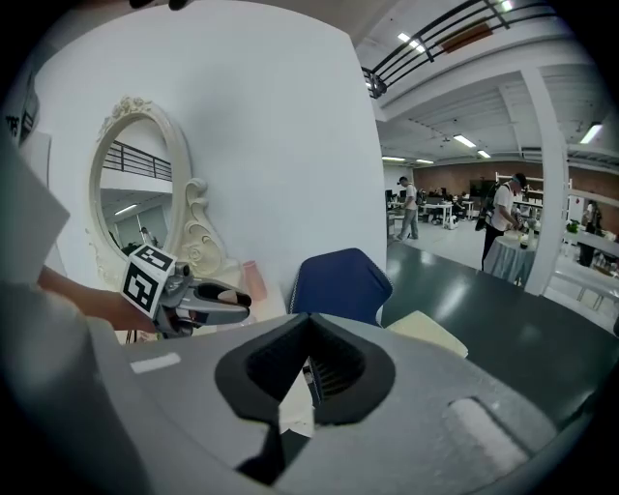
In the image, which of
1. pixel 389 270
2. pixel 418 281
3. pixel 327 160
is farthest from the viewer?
pixel 389 270

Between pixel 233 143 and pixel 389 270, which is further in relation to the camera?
pixel 389 270

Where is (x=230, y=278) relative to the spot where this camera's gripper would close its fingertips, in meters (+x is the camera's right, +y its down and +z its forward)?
(-0.246, 0.055, 0.323)

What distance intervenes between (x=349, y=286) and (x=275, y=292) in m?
0.298

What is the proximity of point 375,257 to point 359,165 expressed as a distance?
43.6 cm

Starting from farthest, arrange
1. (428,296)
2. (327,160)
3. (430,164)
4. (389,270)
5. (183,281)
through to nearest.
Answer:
(430,164)
(389,270)
(428,296)
(327,160)
(183,281)

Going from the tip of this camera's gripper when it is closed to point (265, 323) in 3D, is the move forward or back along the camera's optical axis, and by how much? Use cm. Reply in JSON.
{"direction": "back", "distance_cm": 2.5}

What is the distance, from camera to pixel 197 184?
14.39 inches

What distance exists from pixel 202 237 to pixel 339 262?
50.9 centimetres

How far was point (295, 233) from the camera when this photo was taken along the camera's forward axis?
21.16 inches

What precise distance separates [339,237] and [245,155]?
466 mm

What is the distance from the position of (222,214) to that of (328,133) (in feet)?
1.585

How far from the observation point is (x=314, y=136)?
467mm

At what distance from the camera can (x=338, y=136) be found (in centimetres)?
49.2

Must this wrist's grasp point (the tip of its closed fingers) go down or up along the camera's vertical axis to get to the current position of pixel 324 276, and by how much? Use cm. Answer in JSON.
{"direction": "down", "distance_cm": 7.2}

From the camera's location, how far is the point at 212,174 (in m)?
0.393

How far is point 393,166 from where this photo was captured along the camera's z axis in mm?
4321

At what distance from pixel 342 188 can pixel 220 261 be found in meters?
0.523

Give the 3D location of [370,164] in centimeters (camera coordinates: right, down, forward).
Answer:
(26.7, -35.1, 56.6)

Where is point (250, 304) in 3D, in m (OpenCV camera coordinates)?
(-0.106, 0.105, 0.240)

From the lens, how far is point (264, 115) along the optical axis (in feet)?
1.285

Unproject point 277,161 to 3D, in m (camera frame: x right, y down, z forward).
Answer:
(-0.111, -0.283, 0.451)

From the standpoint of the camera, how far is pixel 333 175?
1.727ft

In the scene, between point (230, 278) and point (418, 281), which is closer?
point (230, 278)

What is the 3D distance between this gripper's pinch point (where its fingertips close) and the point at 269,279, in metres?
0.474

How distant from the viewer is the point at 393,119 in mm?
1909
